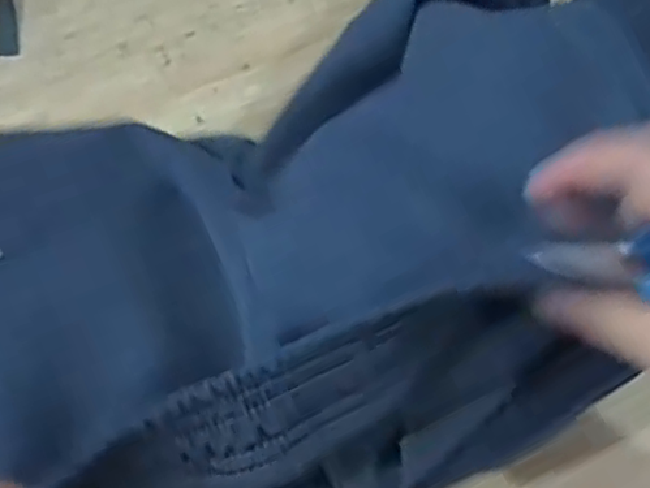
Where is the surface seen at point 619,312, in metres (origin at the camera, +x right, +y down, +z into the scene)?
(0.092, 0.022, 0.255)

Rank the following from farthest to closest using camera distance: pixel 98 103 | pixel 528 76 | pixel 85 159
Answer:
1. pixel 98 103
2. pixel 85 159
3. pixel 528 76

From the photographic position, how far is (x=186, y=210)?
39.2 cm

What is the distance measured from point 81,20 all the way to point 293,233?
0.826 feet

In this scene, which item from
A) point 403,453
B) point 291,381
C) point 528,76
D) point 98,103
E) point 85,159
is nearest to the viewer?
point 291,381

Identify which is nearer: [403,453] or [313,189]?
[403,453]

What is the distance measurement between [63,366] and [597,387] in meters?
0.202

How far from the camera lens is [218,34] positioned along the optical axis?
51.1 centimetres

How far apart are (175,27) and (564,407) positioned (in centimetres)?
33.7

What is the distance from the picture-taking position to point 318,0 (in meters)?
0.522

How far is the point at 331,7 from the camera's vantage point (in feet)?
1.698

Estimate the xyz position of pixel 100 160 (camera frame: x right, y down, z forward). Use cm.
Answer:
(-11.4, -4.3, 43.8)

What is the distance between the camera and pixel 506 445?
30.4 cm

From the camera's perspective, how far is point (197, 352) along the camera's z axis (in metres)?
0.325

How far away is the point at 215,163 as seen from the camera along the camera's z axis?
1.348 feet

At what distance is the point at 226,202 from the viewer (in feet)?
1.264

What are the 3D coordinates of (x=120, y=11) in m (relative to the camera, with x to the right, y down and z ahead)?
(-0.125, -0.143, 0.523)

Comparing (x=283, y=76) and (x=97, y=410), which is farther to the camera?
(x=283, y=76)

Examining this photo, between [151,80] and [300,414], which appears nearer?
[300,414]

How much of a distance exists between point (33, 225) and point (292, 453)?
216 millimetres

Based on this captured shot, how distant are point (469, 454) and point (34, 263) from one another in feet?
0.708

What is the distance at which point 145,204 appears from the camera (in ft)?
1.327

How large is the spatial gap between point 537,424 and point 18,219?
0.885ft
